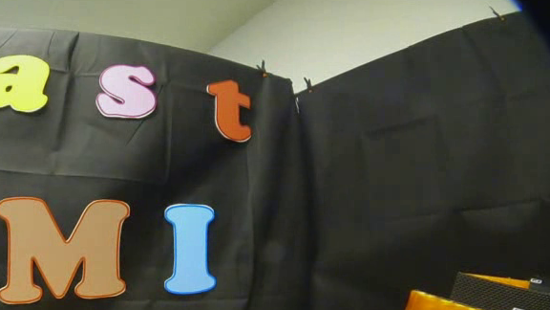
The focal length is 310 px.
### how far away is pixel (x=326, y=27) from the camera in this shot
138.7 cm

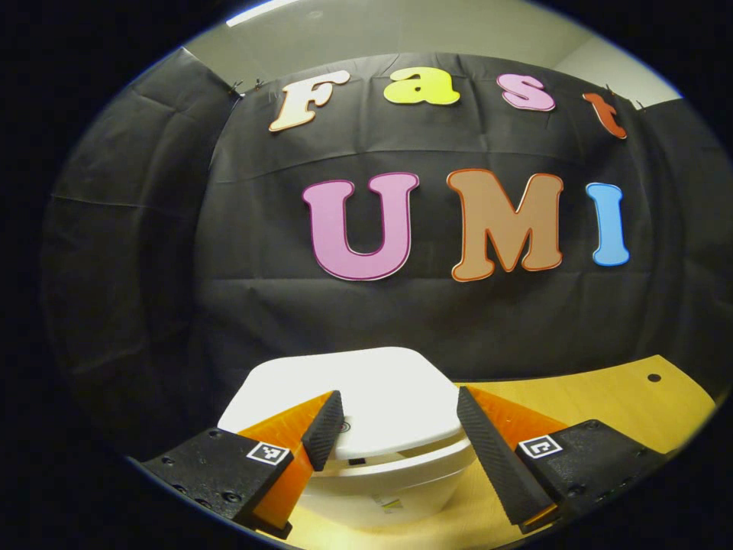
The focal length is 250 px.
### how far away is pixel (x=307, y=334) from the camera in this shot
66.5 cm

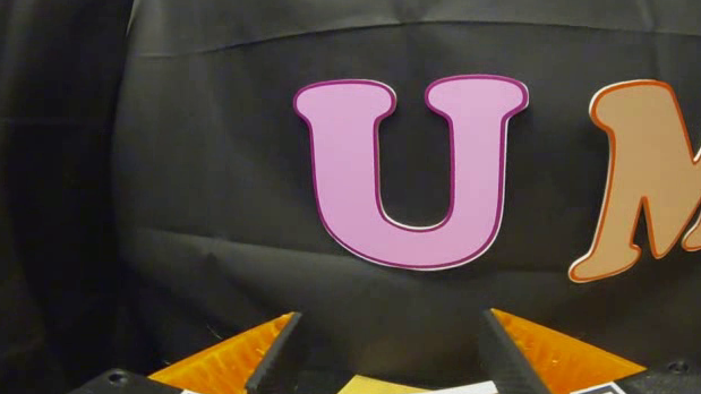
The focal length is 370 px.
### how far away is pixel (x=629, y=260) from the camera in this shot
37.8 cm

